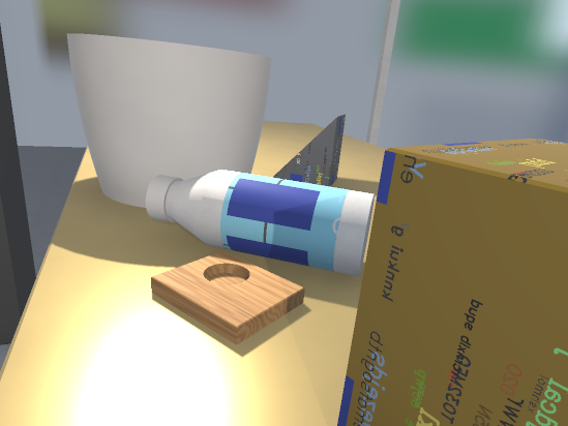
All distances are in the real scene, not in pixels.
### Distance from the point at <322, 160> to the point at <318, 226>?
Around 214 mm

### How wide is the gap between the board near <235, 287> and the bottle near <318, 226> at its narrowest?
Around 6 mm

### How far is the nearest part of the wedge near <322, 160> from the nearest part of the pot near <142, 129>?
Around 41 mm

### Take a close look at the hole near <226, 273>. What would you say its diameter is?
Around 24 mm

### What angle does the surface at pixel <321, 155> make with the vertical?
Around 0°

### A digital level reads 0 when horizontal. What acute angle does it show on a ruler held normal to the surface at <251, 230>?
Around 1°

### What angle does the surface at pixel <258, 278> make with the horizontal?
Around 0°

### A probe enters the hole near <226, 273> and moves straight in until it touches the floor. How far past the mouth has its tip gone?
Around 6 mm

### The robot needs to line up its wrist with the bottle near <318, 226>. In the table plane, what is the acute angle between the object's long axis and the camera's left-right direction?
Around 17°

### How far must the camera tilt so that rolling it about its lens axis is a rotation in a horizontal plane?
Around 71°

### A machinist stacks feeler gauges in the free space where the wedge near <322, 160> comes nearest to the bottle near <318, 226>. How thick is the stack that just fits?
Around 161 mm

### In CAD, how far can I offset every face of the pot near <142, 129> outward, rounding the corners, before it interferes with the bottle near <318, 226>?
Around 28 mm

